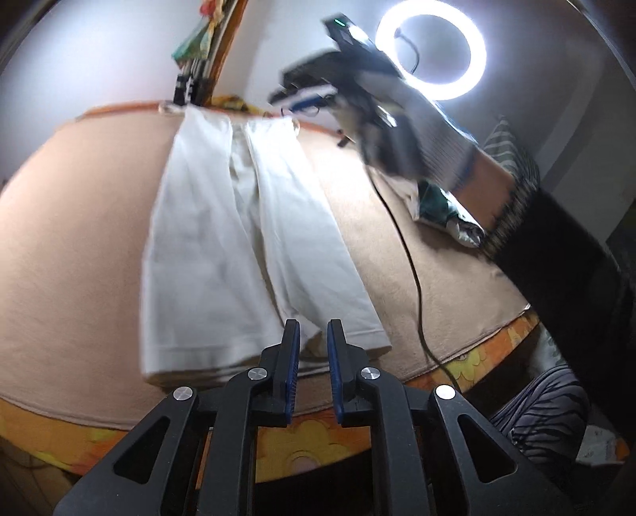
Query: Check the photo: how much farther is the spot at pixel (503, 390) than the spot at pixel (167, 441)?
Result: around 7.0 in
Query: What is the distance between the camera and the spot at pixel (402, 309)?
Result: around 9.4 in
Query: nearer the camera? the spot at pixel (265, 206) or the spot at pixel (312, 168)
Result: the spot at pixel (265, 206)
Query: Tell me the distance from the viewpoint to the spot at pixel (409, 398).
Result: around 2.8 in
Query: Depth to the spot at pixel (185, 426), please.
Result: around 2.0 in
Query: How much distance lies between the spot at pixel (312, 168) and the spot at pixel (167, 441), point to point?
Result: around 15.1 in
